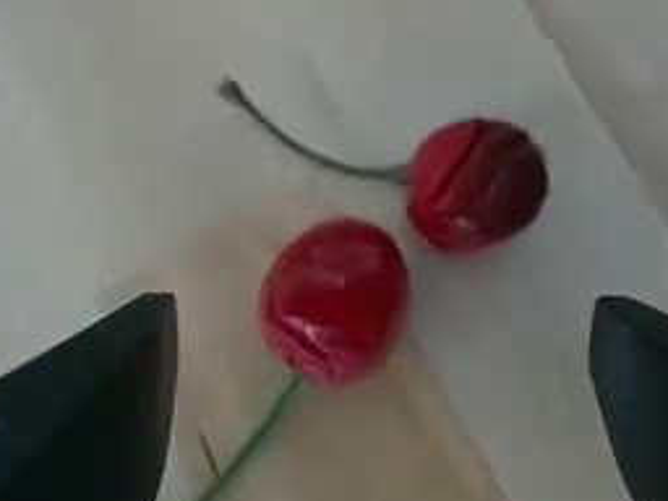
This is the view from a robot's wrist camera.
1. How much distance separates the camera from the surface at 22,84 in mm?
Roughly 146 millimeters.
2. Figure out the depth difference between the surface at 275,470 and the closer surface at 121,465
Report lengths in mm.
Around 54 millimeters, I think.
3. Determine whether the surface at 421,220 is positioned at a distance of less than 56 millimeters from the camera.
No
4. Work out how far the surface at 489,14 is from the camera's viewpoint. Report lengths in mm.
I'd say 140 millimeters.
5. Please tell me the depth of the surface at 82,90 as seen from the camera. Report lengths in mm.
Maybe 145 millimeters.
6. What distance is the surface at 129,113 from the camera at in mm?
Close to 144 millimeters.
7. How far is the surface at 421,220 located from the surface at 22,84 in mm?
Estimated: 75 millimeters.
